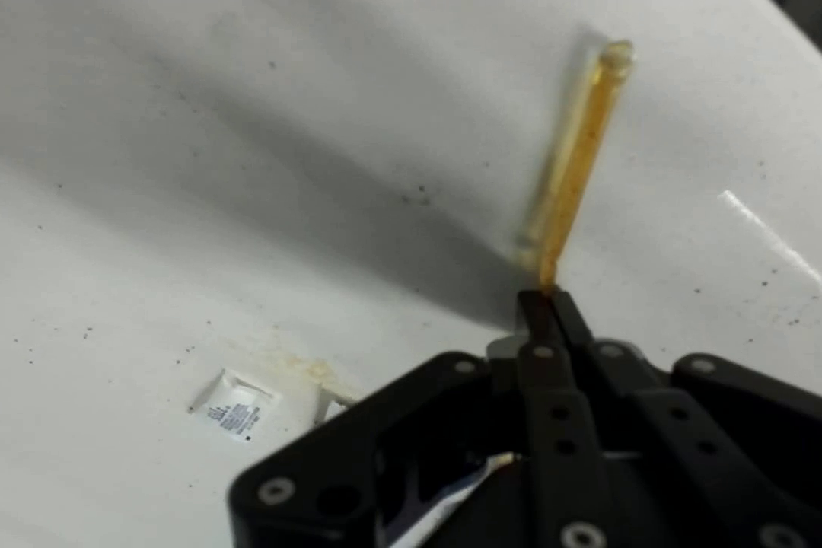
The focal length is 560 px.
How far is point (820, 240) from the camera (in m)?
0.146
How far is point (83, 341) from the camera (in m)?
0.212
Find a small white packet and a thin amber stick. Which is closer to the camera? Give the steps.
Small white packet: at (237, 408), depth ≈ 21.8 cm
Thin amber stick: at (585, 144), depth ≈ 14.0 cm
Depths: 14.0 < 21.8
Closer to the camera: thin amber stick
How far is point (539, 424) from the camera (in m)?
0.094
